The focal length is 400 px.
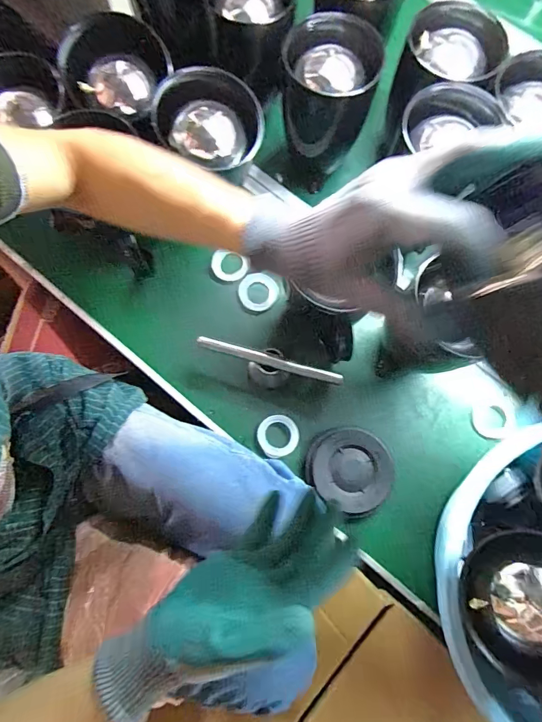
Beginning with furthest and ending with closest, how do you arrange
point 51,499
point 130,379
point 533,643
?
1. point 130,379
2. point 51,499
3. point 533,643

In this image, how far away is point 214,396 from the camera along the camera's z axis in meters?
0.597

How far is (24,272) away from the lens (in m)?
0.629

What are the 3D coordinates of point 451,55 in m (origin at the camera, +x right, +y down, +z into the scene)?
(0.239, -0.405, 0.528)

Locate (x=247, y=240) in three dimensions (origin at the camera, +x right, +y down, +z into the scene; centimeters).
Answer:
(-1.7, -8.8, 29.0)

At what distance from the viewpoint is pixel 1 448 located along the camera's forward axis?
1.068ft

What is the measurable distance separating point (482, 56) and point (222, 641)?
709mm

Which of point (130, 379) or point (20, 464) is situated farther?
point (130, 379)

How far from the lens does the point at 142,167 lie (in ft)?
1.014

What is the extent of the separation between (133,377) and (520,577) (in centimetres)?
56.2

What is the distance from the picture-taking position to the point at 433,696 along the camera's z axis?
516 mm

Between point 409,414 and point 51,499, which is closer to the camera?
point 51,499

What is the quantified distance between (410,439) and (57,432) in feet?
1.562

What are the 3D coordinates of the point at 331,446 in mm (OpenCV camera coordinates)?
(86, 121, 561)

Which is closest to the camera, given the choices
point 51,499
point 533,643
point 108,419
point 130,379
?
point 533,643

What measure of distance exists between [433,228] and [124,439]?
0.423 meters

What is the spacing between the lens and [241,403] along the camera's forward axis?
59.0 centimetres

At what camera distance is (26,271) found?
62.5 centimetres

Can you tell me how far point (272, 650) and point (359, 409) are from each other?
399 mm

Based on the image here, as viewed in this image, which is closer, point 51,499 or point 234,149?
point 51,499

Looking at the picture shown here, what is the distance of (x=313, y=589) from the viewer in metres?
0.280

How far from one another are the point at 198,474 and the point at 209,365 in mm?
191

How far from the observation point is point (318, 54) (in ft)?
1.703
